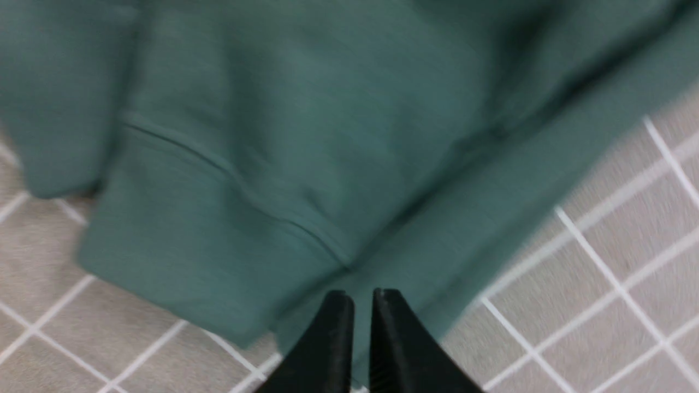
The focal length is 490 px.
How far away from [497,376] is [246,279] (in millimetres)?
124

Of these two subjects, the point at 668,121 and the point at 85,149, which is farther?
the point at 668,121

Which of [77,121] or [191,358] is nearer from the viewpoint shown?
[77,121]

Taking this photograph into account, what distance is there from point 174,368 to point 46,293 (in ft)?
0.193

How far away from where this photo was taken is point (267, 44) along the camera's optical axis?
176mm

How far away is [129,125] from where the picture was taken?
0.589ft

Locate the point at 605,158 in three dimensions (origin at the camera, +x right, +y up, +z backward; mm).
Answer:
(104, 18, -204)

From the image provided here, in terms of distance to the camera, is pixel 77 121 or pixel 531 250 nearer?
pixel 77 121

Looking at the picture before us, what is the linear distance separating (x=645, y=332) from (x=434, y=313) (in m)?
0.104

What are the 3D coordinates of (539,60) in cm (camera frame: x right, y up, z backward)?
(7.1, 5.4, -18.8)

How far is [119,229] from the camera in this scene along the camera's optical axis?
7.51 inches

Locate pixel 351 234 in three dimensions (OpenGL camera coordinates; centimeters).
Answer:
(0.0, -1.3, -20.1)

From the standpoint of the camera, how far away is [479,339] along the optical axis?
0.223 meters

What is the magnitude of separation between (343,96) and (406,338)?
115mm

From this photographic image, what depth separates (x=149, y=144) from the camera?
182 millimetres

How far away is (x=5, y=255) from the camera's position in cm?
19.0

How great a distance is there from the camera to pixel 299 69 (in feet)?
0.591

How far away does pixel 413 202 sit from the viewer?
7.88 inches

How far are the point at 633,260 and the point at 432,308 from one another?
93mm

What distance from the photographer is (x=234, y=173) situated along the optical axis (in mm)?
189

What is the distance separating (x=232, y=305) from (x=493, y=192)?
4.61 inches
